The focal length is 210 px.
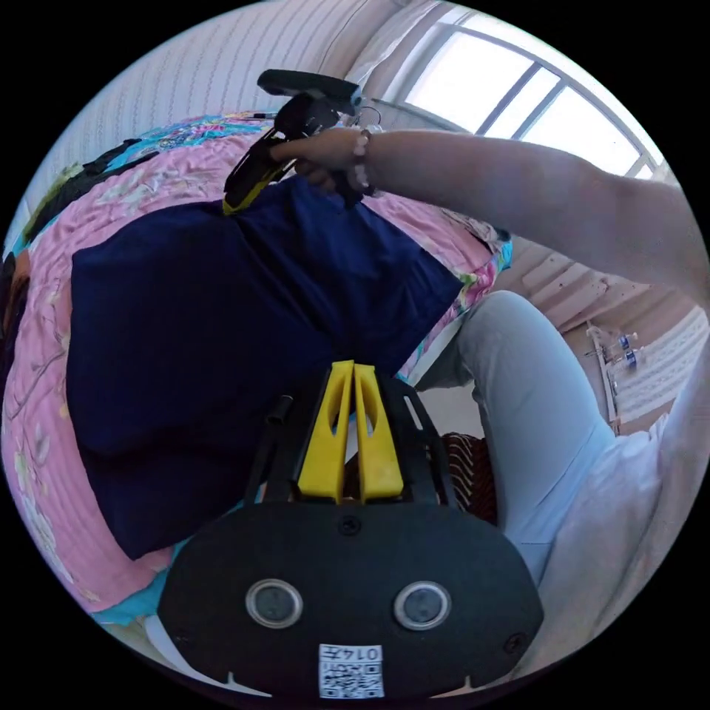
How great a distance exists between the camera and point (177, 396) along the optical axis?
143mm

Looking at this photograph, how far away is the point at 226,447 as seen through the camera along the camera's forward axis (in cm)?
14.8

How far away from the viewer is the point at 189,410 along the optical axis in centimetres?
14.5
